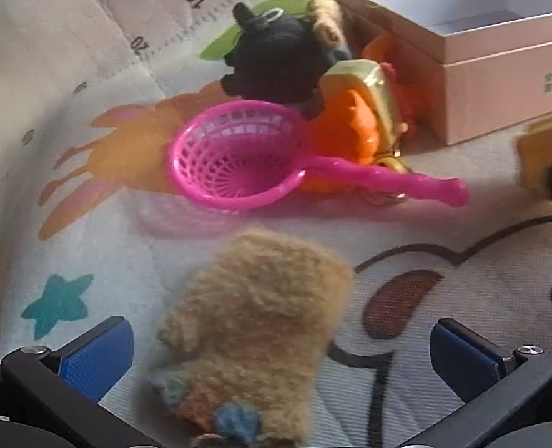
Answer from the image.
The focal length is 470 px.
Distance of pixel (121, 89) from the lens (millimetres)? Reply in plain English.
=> Pixel (121, 89) has a depth from the camera of 472 millimeters.
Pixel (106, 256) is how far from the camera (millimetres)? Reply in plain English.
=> The camera sees pixel (106, 256) at a depth of 244 millimeters.
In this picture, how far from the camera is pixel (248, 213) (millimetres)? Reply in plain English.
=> The z-distance from the camera to pixel (248, 213) is 259 millimeters.
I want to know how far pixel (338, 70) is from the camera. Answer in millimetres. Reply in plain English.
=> The camera sees pixel (338, 70) at a depth of 247 millimeters.
